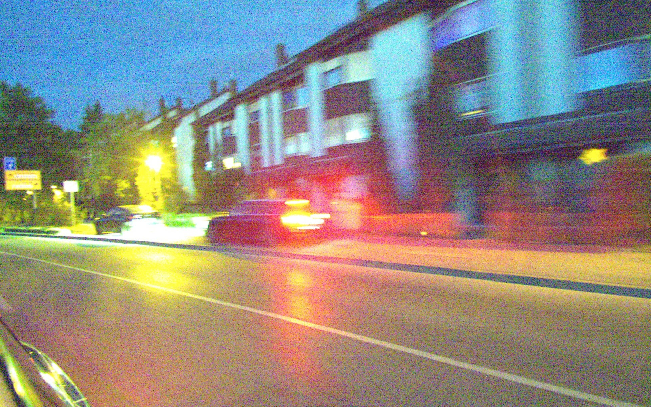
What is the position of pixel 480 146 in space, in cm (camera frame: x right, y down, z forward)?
(491, -166, 1034)

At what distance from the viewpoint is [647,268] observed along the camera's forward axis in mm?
5865

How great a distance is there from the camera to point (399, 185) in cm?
1069

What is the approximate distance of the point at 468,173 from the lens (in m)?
9.36

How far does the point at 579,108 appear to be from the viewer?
30.3 feet

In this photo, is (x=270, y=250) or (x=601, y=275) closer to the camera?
(x=601, y=275)

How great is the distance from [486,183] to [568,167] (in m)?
2.36

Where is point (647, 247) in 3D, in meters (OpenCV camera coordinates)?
(6.87, 0.92, 7.11)

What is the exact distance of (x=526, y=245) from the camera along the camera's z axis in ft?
27.6

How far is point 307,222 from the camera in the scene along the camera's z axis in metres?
10.1

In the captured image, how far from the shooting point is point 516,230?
9127mm

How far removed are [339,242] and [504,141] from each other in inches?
225

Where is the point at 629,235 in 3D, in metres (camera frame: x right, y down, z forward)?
(6.60, 0.69, 7.22)

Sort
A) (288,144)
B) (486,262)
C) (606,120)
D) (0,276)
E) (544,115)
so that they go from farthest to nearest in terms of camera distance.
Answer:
(288,144) → (544,115) → (606,120) → (0,276) → (486,262)

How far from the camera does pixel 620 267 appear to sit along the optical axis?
6037 millimetres

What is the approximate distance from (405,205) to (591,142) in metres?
4.88

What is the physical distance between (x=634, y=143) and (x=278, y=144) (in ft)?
52.5

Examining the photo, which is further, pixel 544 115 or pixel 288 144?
pixel 288 144

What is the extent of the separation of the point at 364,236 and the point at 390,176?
223 centimetres

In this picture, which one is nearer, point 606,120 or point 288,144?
point 606,120

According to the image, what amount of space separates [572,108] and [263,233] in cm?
943

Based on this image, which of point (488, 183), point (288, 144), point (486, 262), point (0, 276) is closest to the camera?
point (486, 262)

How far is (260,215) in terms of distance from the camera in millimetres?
10576
